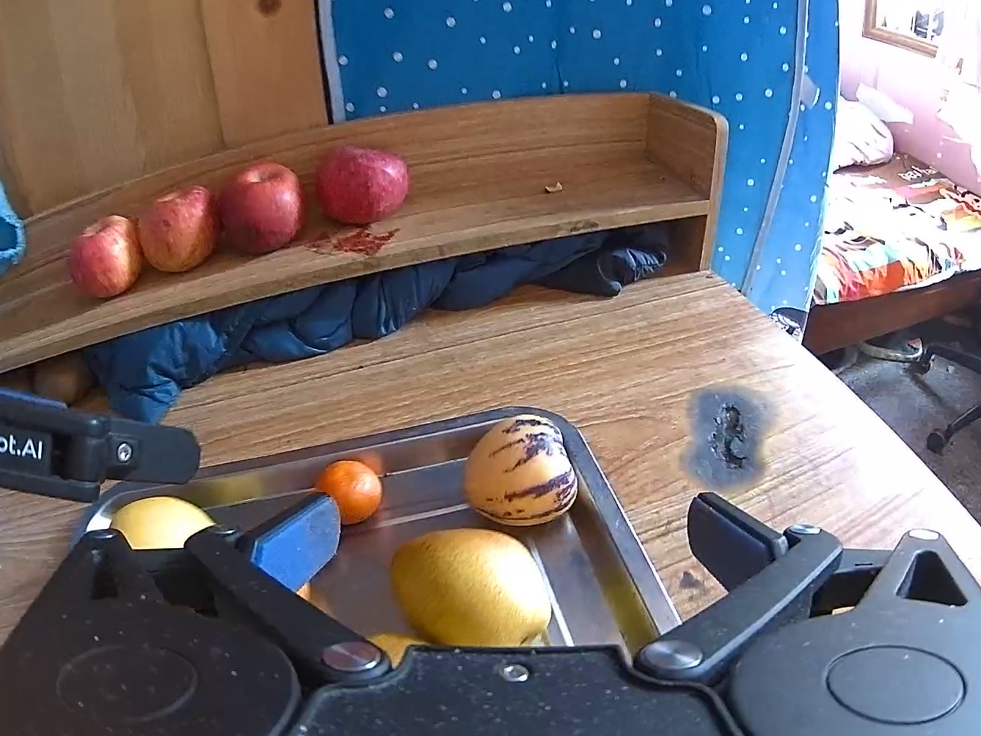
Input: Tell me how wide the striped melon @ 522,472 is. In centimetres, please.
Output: 5.1 centimeters.
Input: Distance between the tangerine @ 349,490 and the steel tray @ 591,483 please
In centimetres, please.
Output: 11.8 centimeters.
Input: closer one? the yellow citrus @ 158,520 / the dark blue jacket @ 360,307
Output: The yellow citrus.
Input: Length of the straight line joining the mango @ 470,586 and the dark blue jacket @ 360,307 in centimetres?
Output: 25.0 centimeters.
